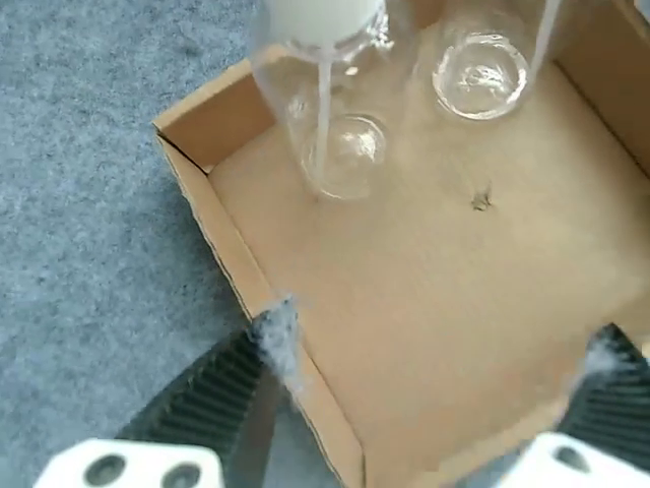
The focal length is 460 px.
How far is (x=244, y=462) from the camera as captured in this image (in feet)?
0.278

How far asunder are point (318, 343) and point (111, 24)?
0.175 metres

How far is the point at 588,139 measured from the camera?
17.1 cm

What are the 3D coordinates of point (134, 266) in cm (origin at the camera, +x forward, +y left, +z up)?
(19.6, 8.1, -1.0)

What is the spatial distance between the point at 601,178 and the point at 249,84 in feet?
0.434

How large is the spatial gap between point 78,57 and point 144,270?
4.23 inches

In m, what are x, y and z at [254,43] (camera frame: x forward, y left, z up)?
(0.199, 0.030, 0.087)

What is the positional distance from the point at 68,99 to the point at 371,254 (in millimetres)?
158

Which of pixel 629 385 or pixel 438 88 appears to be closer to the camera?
pixel 629 385

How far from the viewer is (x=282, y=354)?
0.113 meters

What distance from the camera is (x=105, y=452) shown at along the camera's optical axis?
0.073 m

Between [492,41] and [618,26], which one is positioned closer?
[618,26]

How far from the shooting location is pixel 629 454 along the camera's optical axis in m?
0.074

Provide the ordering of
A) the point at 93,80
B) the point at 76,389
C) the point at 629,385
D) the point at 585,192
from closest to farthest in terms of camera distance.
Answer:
the point at 629,385
the point at 585,192
the point at 76,389
the point at 93,80

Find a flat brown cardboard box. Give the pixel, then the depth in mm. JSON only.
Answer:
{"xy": [426, 305], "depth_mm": 173}

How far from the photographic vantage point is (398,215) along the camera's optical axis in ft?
0.589

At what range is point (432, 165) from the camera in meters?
0.180

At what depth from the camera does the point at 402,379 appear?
6.73 inches
